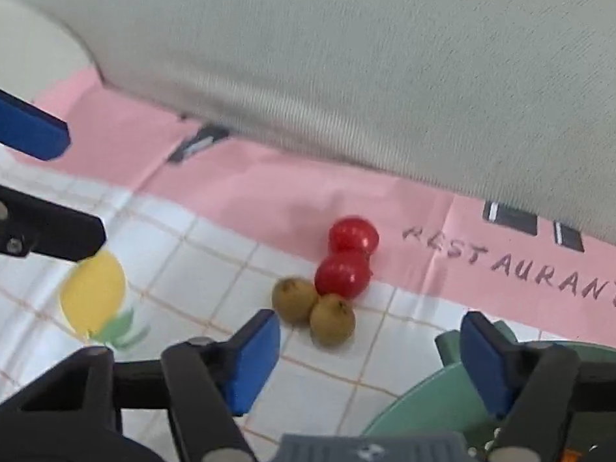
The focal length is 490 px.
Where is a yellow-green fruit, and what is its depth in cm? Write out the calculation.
Pixel: (294, 296)
Opposite edges: (295, 277), (295, 323)
Apparent span = 323 - 277 = 46 px
Real span ≈ 2.7 cm
Depth = focal length * real span / apparent span = 490 * 2.7 / 46 = 28.8 cm
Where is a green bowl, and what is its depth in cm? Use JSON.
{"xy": [442, 403], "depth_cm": 19.9}
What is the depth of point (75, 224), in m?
0.134
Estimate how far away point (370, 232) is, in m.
0.312
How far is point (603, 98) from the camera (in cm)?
32.7
